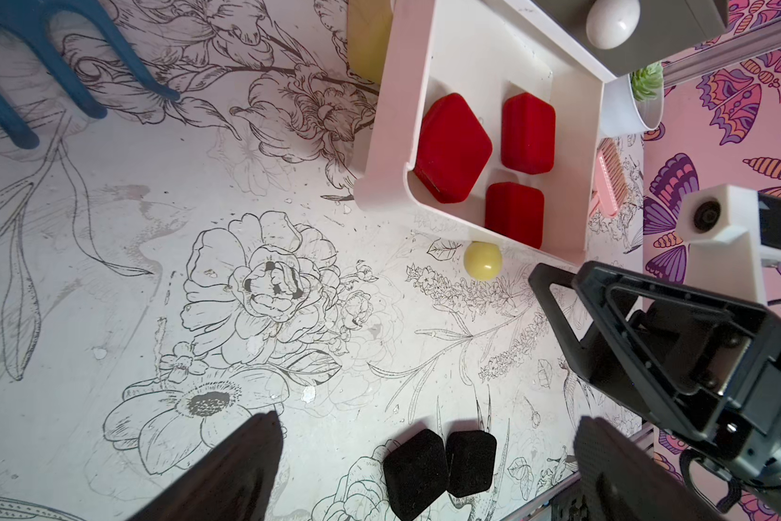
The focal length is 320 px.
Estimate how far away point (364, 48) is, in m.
0.263
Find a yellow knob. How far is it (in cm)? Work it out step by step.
Pixel: (481, 255)
Edge pixels: (463, 258), (502, 264)
Span in the image = sqrt((502 - 463)^2 + (264 - 258)^2) = 39 px
True span: about 2.9 cm
Distance from the camera = focal length * true span / span in the image = 320 * 2.9 / 39 = 23.8 cm
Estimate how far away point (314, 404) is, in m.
0.256
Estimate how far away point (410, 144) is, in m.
0.158
